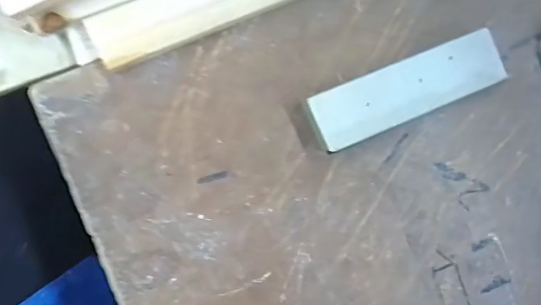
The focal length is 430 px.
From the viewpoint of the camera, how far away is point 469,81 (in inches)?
9.42

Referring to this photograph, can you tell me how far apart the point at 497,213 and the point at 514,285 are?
0.046 metres

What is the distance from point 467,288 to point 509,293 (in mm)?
29

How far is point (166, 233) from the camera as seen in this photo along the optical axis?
0.766 feet

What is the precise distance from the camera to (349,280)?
0.250 metres

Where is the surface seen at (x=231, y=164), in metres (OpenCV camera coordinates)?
(-0.021, 0.007, 0.237)

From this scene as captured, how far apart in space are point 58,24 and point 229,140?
0.335ft

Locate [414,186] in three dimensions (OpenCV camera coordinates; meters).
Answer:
(0.084, 0.020, 0.252)

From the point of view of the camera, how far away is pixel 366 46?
0.244 meters

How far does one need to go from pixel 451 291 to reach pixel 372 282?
1.95 inches

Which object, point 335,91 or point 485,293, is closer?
point 335,91

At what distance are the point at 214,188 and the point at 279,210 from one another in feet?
0.125

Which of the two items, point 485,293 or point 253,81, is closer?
point 253,81

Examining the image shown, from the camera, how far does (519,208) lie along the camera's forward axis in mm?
264

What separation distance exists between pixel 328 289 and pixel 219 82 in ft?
0.434

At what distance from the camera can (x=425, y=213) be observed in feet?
0.838

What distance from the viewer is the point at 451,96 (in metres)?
0.238

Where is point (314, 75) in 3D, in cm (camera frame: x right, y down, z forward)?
(2.5, -4.3, 24.1)

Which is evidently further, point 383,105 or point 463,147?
point 463,147

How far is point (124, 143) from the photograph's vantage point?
0.228 meters

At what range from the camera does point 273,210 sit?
241 mm
